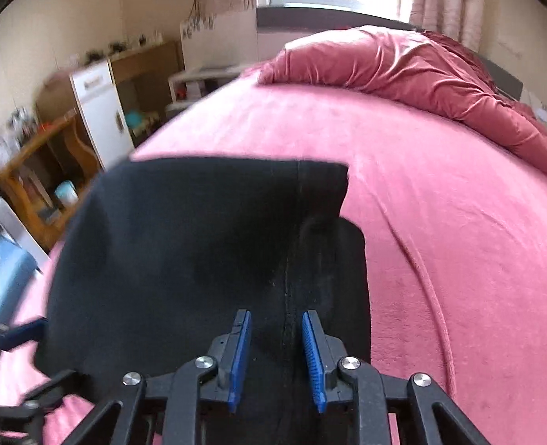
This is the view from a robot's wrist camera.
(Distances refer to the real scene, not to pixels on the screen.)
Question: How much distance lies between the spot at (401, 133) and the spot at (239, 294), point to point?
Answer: 58.2 centimetres.

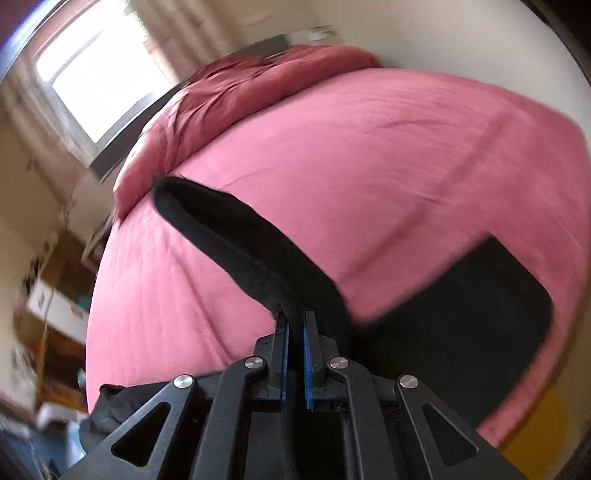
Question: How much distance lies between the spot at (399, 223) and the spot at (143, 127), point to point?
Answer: 180.7 centimetres.

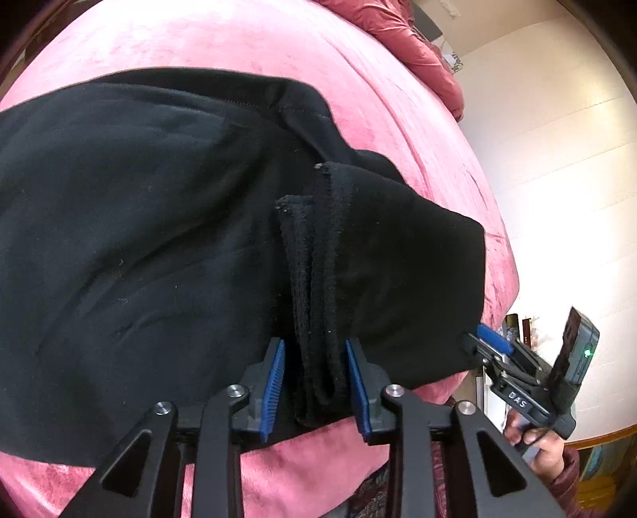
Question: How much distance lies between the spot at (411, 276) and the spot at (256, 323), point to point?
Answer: 11.5 centimetres.

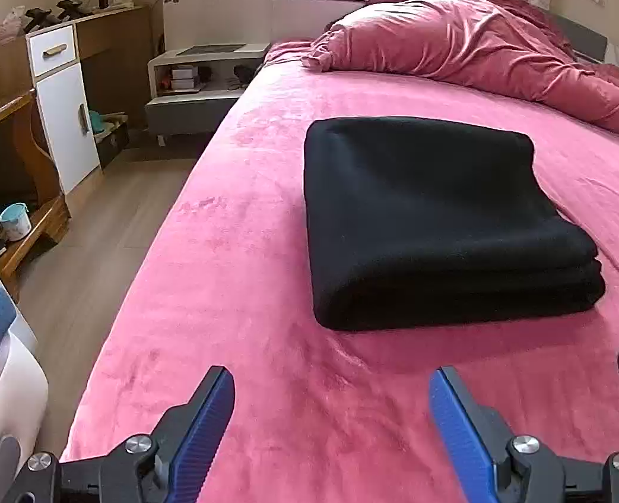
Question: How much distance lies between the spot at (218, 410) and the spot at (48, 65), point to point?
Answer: 142.8 centimetres.

